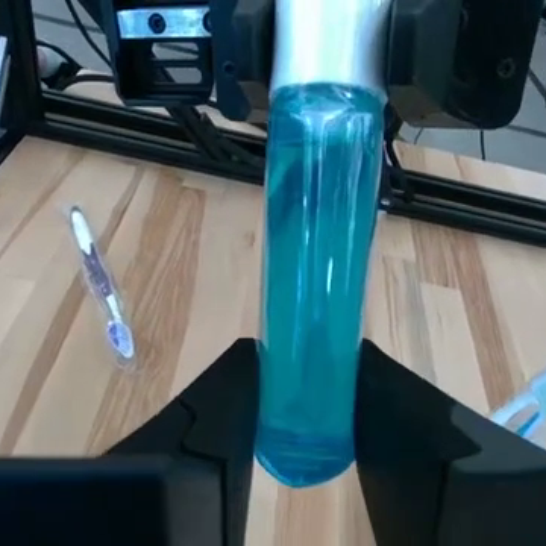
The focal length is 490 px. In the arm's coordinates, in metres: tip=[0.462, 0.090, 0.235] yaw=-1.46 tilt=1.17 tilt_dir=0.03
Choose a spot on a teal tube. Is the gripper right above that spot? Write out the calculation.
Teal tube: at (320, 258)
Going straight down, the gripper lands at: (300, 358)
Error right in the picture ≈ -0.003 m
Error up in the picture ≈ -0.001 m
Picture right, in the arm's axes = (cos(yaw), sin(yaw)) = (cos(-1.46), sin(-1.46)) = (0.111, -0.994)
Picture up, in the arm's axes = (-sin(yaw), cos(yaw)) = (0.994, 0.111)
Move = error right · picture right + error up · picture up = -0.003 · (0.111, -0.994) + (-0.001) · (0.994, 0.111) = (-0.001, 0.003) m
New position = tip + move = (0.462, 0.090) + (-0.001, 0.003) = (0.461, 0.093) m
Length of the move = √((-0.001)² + 0.003²) = 0.003 m
Lined up (within 0.02 m)? 0.003 < 0.02, so yes
